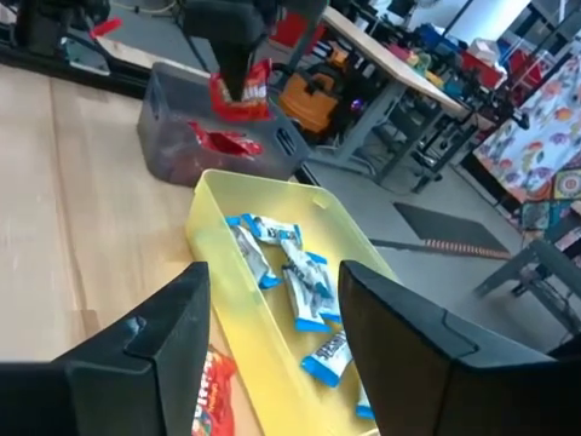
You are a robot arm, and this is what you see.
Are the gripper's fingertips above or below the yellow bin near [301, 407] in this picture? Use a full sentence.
The gripper's fingertips appear above the yellow bin near [301, 407] in the picture.
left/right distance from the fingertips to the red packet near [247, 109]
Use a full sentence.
The sideways correction needed to align the end effector with the red packet near [247, 109] is 1.1 cm left.
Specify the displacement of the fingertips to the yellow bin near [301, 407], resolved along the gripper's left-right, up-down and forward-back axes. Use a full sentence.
Expressed in the hand's own frame, the displacement to the yellow bin is 2.3 cm right, 14.2 cm down and 9.1 cm forward.
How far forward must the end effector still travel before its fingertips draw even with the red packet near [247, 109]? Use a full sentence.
For the fingertips to be even with the red packet near [247, 109], the arm must advance 36.9 cm.
